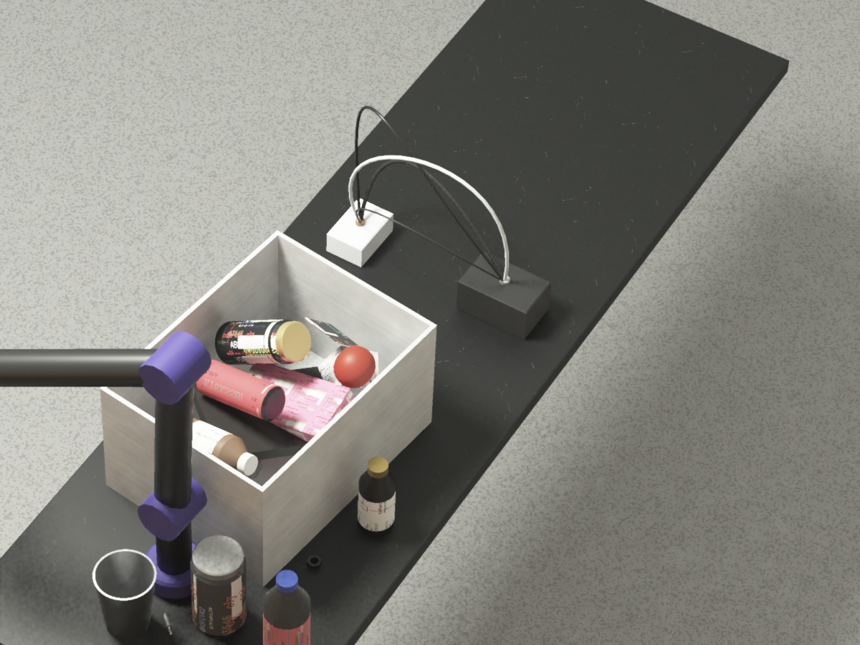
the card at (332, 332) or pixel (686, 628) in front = The card at (332, 332).
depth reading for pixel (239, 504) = 4.53 metres.
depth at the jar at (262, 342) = 4.68 metres.
